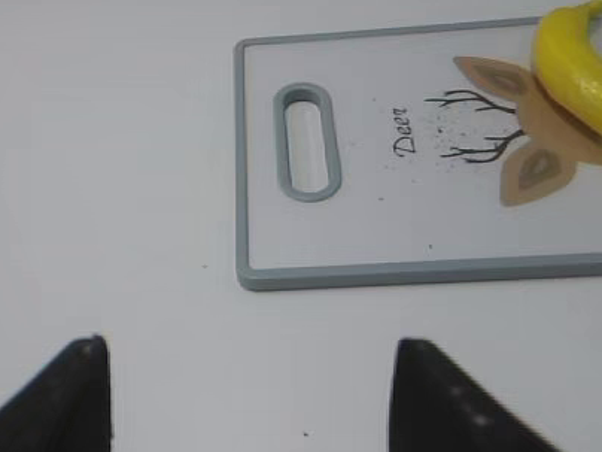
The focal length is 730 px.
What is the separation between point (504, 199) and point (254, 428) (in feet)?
0.67

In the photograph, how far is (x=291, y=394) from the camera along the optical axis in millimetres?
378

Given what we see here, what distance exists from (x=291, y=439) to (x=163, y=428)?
6.4cm

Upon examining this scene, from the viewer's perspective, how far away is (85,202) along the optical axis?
0.46 meters

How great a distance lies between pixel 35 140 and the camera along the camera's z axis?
49.9 cm

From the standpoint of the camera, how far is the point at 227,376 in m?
0.38

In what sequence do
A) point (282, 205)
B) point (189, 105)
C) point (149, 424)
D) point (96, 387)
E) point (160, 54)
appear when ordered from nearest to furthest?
1. point (96, 387)
2. point (149, 424)
3. point (282, 205)
4. point (189, 105)
5. point (160, 54)

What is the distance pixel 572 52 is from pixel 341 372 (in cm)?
26.2

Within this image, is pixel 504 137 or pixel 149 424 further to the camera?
pixel 504 137

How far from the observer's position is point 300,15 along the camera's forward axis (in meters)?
0.58

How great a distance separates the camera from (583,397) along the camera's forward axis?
37.8 cm

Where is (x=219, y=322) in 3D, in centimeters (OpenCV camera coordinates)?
(-4.5, 5.4, 40.5)

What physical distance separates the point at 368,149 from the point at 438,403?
390mm

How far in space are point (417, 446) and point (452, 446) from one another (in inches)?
0.56

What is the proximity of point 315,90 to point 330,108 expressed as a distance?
2.0cm

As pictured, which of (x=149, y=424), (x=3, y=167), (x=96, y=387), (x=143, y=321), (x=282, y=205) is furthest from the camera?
(x=3, y=167)

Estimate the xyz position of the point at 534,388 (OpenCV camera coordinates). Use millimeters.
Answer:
(115, 80, 381)

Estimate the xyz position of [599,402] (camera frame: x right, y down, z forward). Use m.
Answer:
(0.144, 0.085, 0.376)

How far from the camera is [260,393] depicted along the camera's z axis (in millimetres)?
378

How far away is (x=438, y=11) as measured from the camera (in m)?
0.58

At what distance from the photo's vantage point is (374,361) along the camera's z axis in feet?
1.28

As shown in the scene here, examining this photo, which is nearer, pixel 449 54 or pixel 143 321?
pixel 143 321
